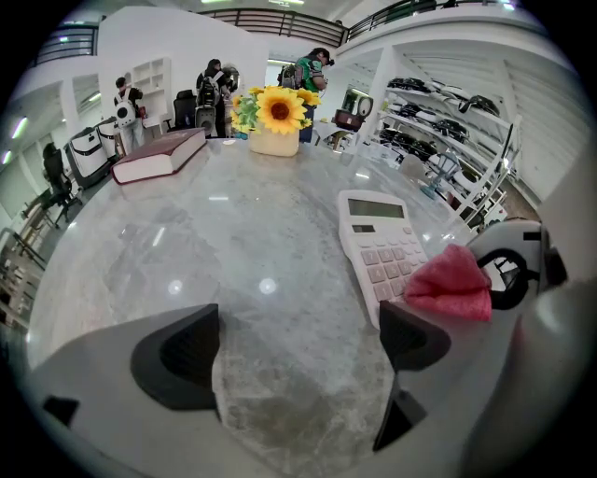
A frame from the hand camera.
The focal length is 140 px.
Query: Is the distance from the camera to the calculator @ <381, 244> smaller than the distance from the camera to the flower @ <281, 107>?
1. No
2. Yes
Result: 2. Yes
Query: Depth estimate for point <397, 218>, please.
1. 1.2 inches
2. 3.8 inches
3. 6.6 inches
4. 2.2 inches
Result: 3. 6.6 inches
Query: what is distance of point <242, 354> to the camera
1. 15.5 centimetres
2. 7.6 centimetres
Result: 2. 7.6 centimetres
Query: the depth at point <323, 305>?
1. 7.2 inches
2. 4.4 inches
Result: 2. 4.4 inches
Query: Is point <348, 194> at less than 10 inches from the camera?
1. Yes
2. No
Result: 1. Yes
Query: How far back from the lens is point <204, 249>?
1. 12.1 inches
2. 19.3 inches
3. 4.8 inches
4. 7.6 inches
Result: 3. 4.8 inches
